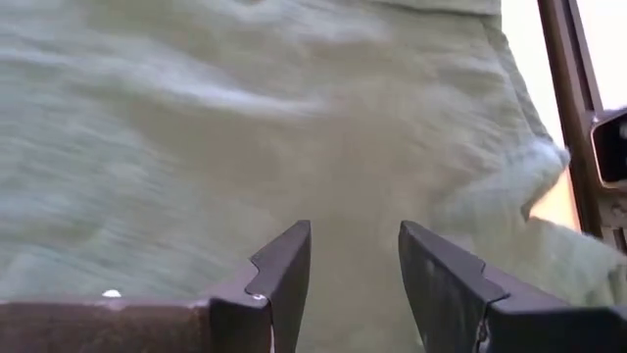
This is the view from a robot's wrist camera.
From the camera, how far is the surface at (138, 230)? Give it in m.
approximately 0.183 meters
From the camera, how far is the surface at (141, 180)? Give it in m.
approximately 0.193 meters
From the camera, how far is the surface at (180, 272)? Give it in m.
approximately 0.177 meters
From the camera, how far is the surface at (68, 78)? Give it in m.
approximately 0.214 meters
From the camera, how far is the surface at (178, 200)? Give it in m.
approximately 0.191 meters
